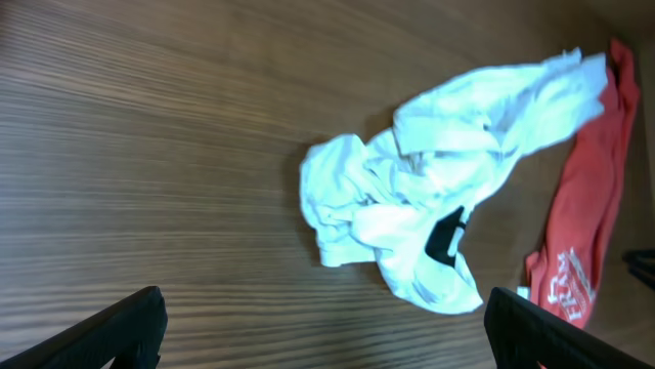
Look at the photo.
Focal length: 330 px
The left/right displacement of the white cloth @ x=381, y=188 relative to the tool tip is 4.6 cm right.
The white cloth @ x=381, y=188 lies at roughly 28.4 cm from the camera.
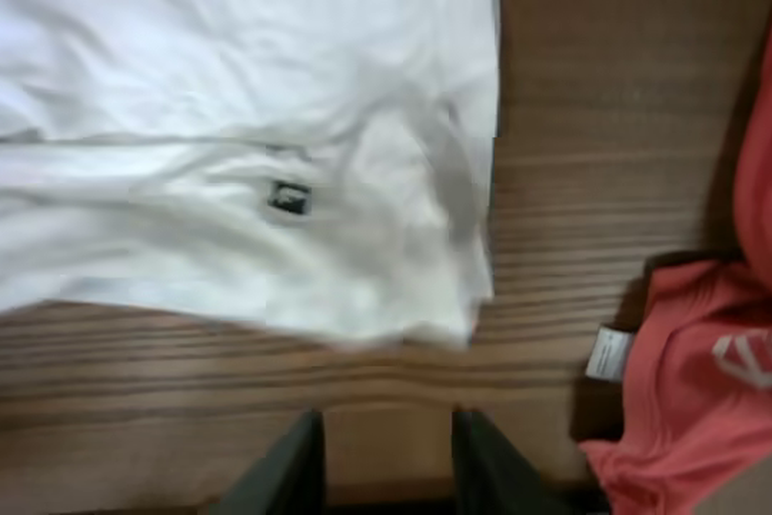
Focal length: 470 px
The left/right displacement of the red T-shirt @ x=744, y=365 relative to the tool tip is 19.2 cm right.
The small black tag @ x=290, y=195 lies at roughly 23.4 cm from the camera.
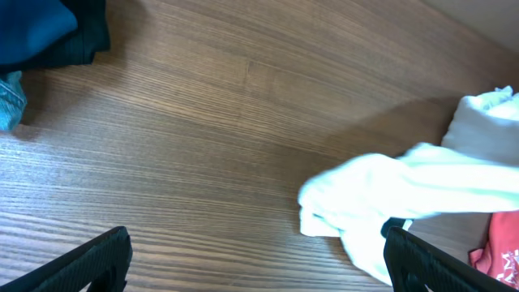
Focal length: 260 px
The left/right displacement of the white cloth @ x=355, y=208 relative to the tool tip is 10.8 cm right.
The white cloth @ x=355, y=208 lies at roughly 29.5 cm from the camera.
